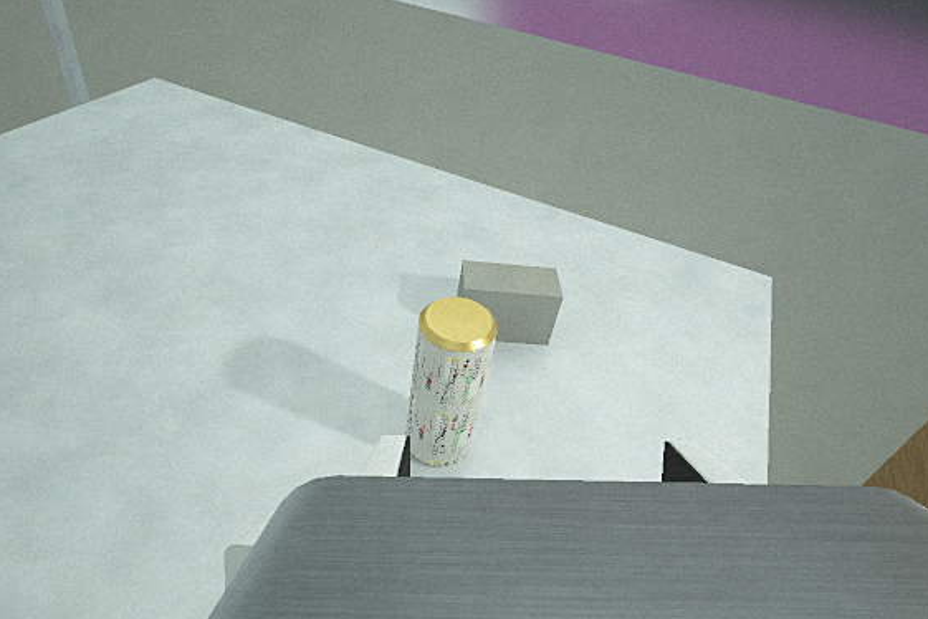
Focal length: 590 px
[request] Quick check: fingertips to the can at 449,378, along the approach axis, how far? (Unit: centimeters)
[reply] 23.9 cm
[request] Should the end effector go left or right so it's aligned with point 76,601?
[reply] left
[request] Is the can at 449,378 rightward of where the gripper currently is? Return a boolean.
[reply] false
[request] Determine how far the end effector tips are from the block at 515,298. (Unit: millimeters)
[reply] 399 mm
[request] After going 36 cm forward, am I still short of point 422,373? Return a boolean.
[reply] false
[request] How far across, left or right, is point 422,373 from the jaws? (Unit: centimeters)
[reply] left 4.3 cm
